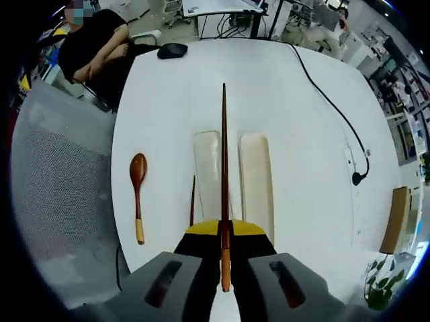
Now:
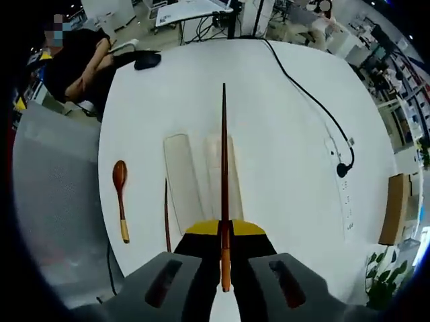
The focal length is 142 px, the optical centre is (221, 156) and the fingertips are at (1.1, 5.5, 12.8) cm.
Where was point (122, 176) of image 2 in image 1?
[141, 171]
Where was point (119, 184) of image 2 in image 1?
[137, 179]
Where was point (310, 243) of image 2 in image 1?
[322, 247]
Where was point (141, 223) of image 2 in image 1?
[159, 223]
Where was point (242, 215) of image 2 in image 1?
[273, 218]
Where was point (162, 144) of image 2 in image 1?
[192, 139]
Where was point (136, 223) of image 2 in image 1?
[153, 224]
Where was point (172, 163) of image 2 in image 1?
[202, 160]
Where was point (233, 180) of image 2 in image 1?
[267, 183]
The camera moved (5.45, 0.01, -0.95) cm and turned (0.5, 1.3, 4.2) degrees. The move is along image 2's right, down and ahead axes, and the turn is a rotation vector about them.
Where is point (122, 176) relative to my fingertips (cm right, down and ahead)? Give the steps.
Match in image 1: (141, 171)
Lens distortion: too large to triangulate
Depth by eye ~ 24.4 cm
Right of the camera ~ -20.9 cm
Down from the camera ~ 4.2 cm
Offset = (right, down, depth) - fingertips = (-20.9, 4.2, 24.4) - (1.1, 5.5, 12.8) = (-22.0, -1.3, 11.6) cm
Between the fingers? no
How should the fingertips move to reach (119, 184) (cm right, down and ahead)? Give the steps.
Match in image 1: (137, 179)
Lens distortion: too large to triangulate
Depth by eye ~ 23.9 cm
Right of the camera ~ -21.7 cm
Down from the camera ~ 5.8 cm
Offset = (right, down, depth) - fingertips = (-21.7, 5.8, 23.9) - (1.1, 5.5, 12.8) = (-22.8, 0.3, 11.1) cm
Between the fingers? no
